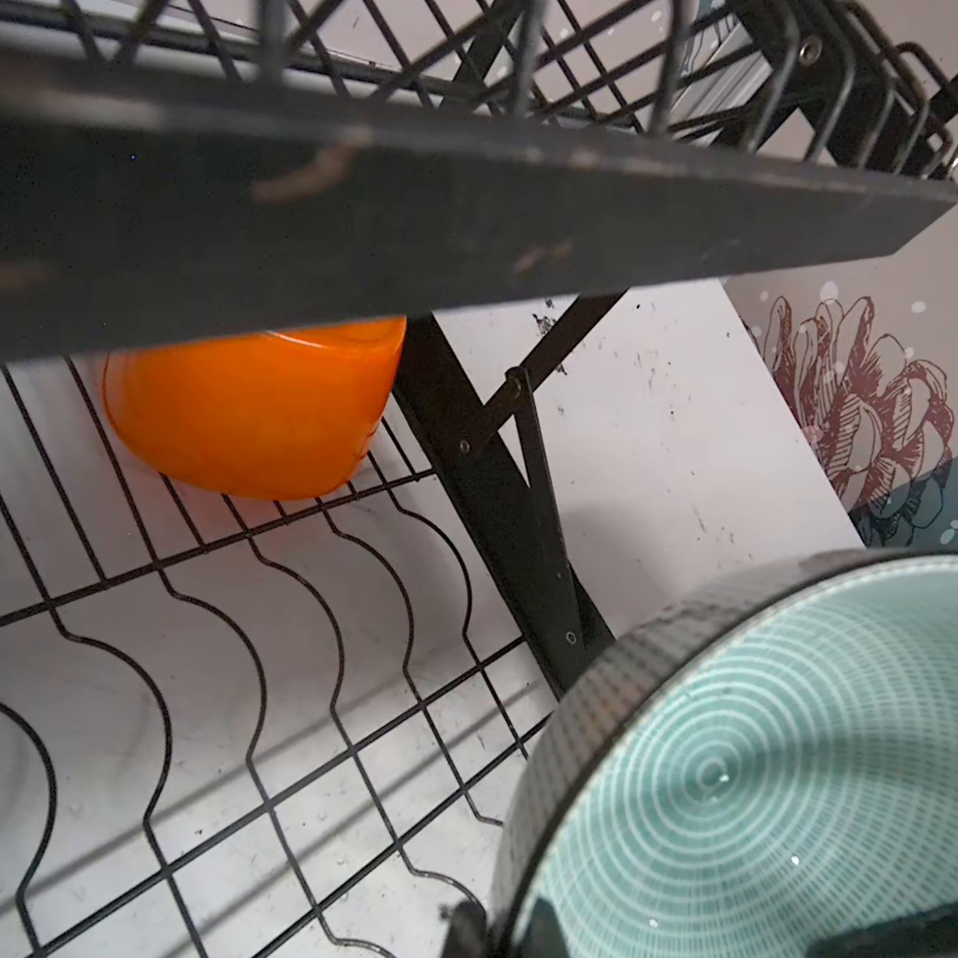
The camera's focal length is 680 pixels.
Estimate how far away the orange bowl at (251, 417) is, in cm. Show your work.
Physical size ≈ 9.9 cm
Edges: (116, 434), (385, 404)
Size in pixels = √((385 - 116)² + (434 - 404)²) = 271 px
Distance = focal length × physical size / size in pixels = 680 × 9.9 / 271 = 24.8 cm
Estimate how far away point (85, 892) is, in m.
0.200
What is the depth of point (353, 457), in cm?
28.6
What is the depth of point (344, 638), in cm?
27.4
